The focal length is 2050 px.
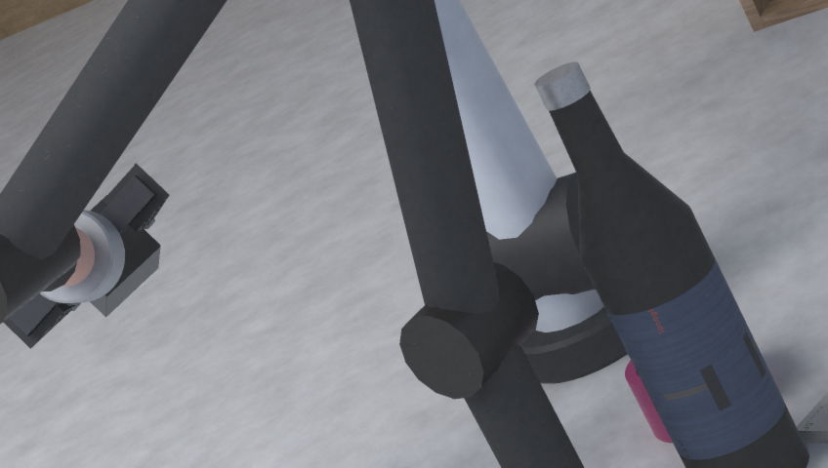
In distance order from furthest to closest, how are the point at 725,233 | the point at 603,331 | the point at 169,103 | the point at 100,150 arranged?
the point at 169,103, the point at 725,233, the point at 603,331, the point at 100,150

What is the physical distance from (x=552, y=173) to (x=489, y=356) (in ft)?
1.289

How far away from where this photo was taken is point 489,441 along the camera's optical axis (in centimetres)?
128.6

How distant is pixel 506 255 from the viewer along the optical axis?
1601mm

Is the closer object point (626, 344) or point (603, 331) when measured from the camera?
point (626, 344)

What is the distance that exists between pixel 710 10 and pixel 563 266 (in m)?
0.902

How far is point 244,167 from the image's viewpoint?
281.9 centimetres

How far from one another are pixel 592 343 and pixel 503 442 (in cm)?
33.6

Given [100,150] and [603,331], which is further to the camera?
[603,331]

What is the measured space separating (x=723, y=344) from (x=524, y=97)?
1201mm

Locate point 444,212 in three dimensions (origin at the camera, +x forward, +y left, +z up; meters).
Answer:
(1.206, -0.018, 0.013)

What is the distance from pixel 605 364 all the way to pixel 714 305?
1.127ft

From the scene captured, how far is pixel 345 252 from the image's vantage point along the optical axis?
2.227 meters

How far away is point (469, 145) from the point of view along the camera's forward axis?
61.70 inches

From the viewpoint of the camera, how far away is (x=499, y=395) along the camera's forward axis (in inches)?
49.67

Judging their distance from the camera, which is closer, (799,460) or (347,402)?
(799,460)

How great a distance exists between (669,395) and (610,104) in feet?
3.275

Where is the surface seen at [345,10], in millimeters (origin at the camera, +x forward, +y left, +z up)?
(3524, 119, 386)

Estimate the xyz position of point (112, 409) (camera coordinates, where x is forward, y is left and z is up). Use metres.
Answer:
(2.114, 0.311, -0.182)

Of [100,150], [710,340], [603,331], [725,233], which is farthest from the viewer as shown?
[725,233]

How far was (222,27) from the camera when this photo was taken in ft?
13.053

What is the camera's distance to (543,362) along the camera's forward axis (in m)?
1.615

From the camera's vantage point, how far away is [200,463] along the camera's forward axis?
184.7 cm
